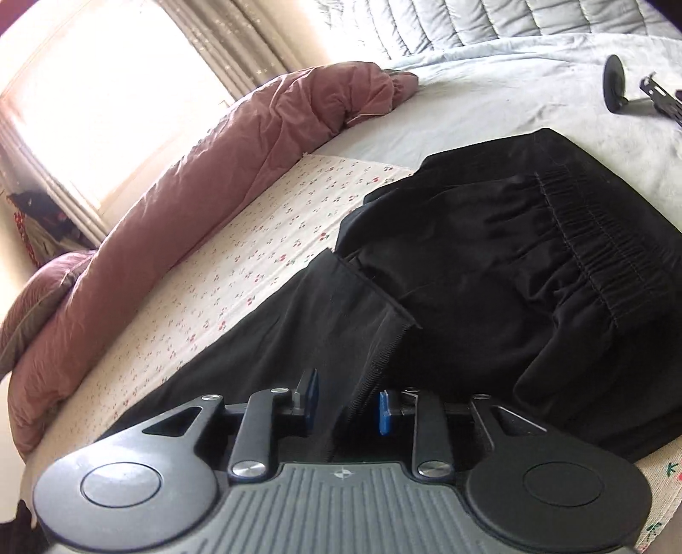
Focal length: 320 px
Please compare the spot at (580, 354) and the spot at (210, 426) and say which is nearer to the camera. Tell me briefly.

the spot at (210, 426)

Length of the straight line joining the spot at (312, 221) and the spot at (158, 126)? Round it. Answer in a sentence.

That's roughly 225 cm.

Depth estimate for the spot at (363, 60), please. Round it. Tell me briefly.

Roughly 108 cm from the viewpoint.

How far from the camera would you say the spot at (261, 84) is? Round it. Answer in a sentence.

Its depth is about 186 cm.

